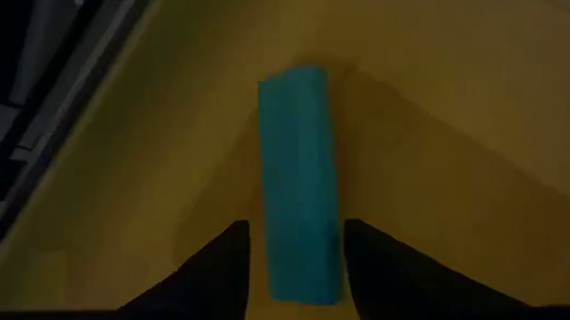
what correction lines the end effector up with the cyan block at (299, 183)? horizontal and vertical
Getting the TCP in line with the cyan block at (299, 183) takes 1 mm to the right and 13 mm up.

how far till the fingertips are even with the cyan block at (299, 183)
The fingertips would come level with the cyan block at (299, 183) after a forward move of 11 mm.

